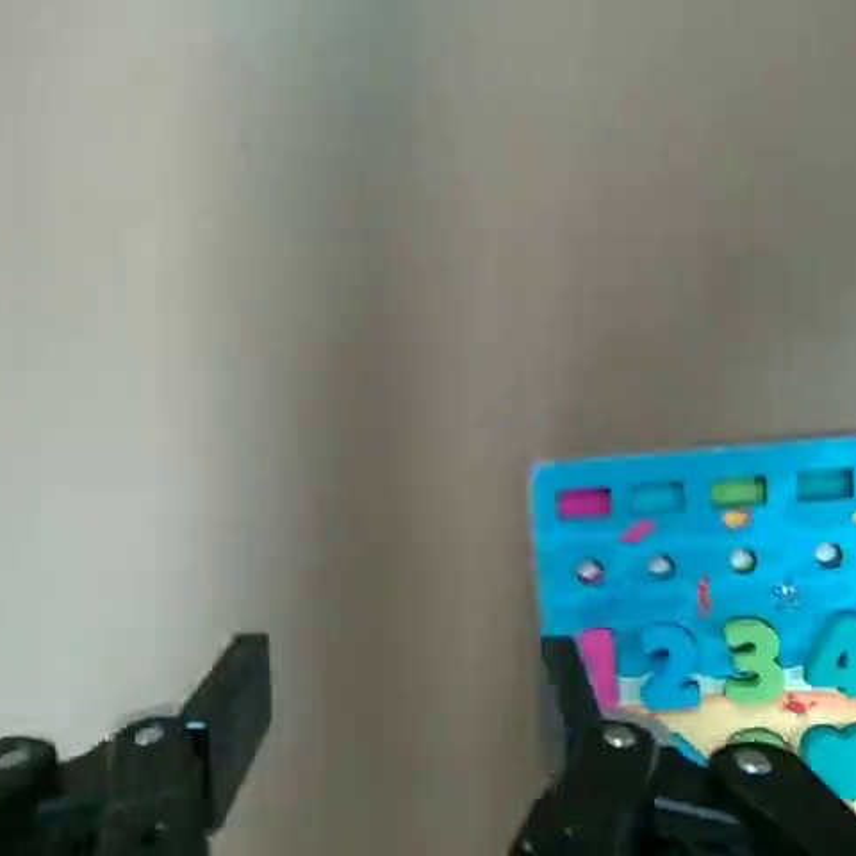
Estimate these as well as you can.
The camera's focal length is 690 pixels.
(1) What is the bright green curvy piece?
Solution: A number 3
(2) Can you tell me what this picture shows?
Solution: A black two-fingered gripper is over a plain grayish-brown surface, with a colorful blue number puzzle board on the right.
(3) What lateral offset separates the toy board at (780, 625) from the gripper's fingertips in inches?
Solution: 6.4 right
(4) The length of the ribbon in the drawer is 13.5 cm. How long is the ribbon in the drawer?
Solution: 13.5 cm
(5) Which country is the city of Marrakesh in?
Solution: Marrakesh is in Morocco.
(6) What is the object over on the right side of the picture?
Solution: It is a blue children's puzzle board with numbers and shapes.
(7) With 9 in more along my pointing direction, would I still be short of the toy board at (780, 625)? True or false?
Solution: False
